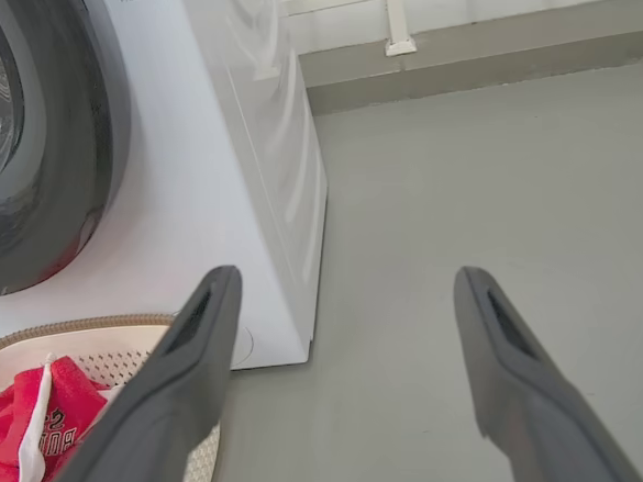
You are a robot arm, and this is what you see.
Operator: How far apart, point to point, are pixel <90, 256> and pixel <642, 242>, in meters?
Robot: about 0.730 meters
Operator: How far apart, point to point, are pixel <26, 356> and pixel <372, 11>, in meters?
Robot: about 1.168 meters
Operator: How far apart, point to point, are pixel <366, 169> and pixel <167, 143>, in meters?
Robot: about 0.634 meters
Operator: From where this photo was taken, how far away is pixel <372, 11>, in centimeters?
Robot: about 141.2 centimeters
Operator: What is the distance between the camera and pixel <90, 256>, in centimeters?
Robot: about 58.6 centimeters
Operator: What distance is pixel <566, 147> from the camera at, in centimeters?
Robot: about 99.9 centimeters
